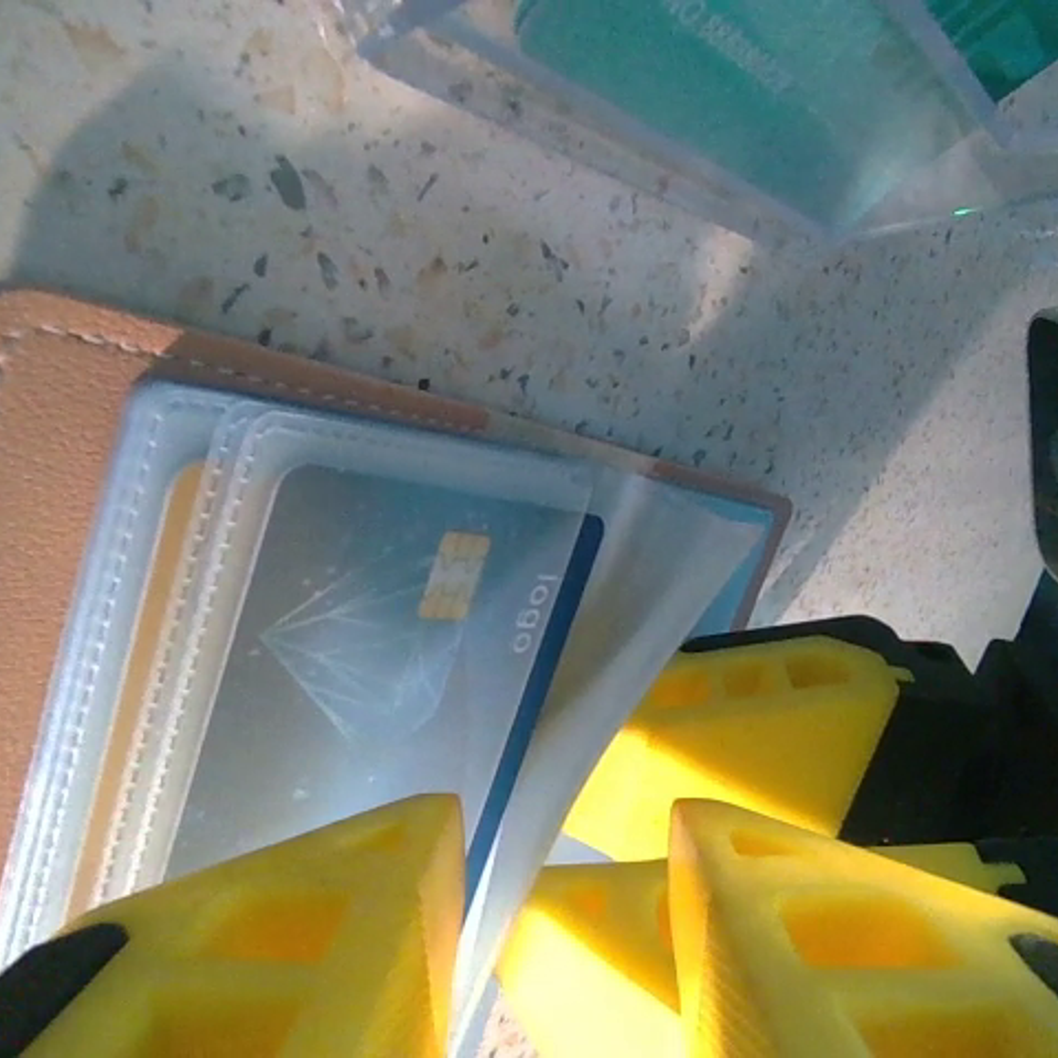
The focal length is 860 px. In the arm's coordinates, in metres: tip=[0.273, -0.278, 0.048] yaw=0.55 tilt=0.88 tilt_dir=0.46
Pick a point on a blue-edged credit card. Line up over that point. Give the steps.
Blue-edged credit card: pixel (366, 662)
Where the gripper would land: (421, 742)
Offset right in the image ≈ -0.005 m
Offset up in the image ≈ 0.015 m
Image right, in the arm's axes = (cos(yaw), sin(yaw)) = (cos(0.55), sin(0.55)) = (0.853, 0.523)
Image up, in the arm's axes = (-sin(yaw), cos(yaw)) = (-0.523, 0.853)
Move = offset right × image right + offset up × image up = -0.005 × (0.853, 0.523) + 0.015 × (-0.523, 0.853) = (-0.012, 0.010) m
New position = tip + move = (0.273, -0.278) + (-0.012, 0.010) = (0.261, -0.268) m
Distance to move = √((-0.012)² + 0.010²) = 0.016 m
Lined up to begin with (within 0.02 m)? 0.016 < 0.02, so yes
